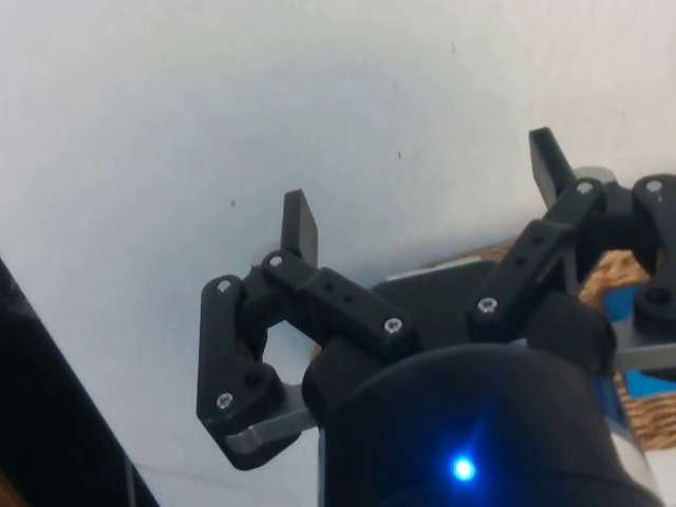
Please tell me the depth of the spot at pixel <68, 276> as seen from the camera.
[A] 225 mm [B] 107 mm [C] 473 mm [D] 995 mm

[C] 473 mm

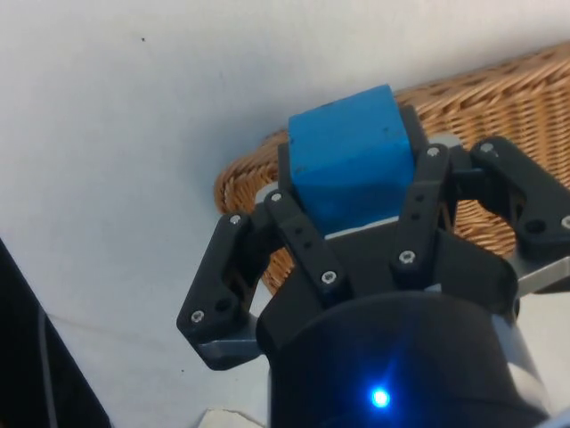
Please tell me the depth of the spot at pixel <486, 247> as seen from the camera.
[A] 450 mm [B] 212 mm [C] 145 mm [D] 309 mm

[A] 450 mm

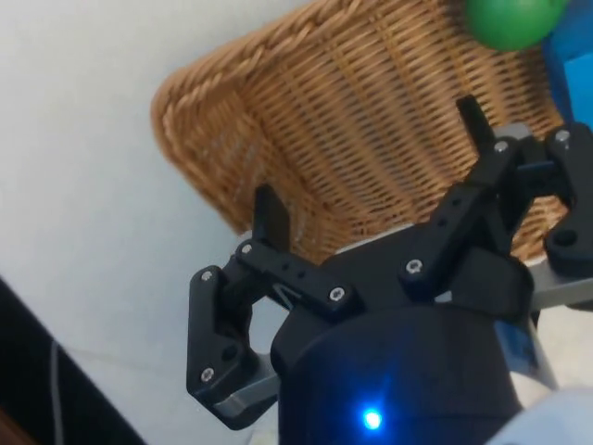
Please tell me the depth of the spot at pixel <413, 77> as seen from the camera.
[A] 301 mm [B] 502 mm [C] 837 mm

[A] 301 mm

